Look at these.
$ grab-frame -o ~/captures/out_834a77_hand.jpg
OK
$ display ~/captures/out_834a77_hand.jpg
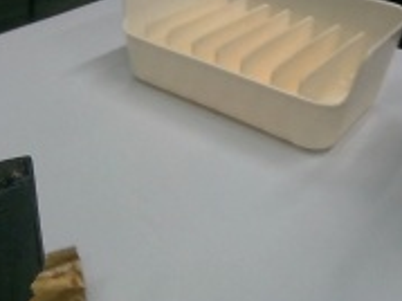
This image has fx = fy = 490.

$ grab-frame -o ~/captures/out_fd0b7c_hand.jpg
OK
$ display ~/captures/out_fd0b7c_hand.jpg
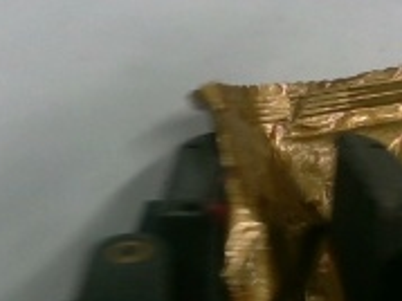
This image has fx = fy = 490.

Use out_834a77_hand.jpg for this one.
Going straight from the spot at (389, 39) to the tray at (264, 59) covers 101 mm.
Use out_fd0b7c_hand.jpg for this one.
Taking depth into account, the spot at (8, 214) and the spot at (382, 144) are 79 mm apart.
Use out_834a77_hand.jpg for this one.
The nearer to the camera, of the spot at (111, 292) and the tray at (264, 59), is the spot at (111, 292).
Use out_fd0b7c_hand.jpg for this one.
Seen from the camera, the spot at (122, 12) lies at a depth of 131 mm.
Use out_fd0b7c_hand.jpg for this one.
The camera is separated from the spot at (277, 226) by 85 mm.
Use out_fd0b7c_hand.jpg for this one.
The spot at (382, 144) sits 91 mm from the camera.
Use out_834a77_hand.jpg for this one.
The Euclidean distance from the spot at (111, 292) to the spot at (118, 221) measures 58 mm.
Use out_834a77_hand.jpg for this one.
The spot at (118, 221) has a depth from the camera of 322 mm.
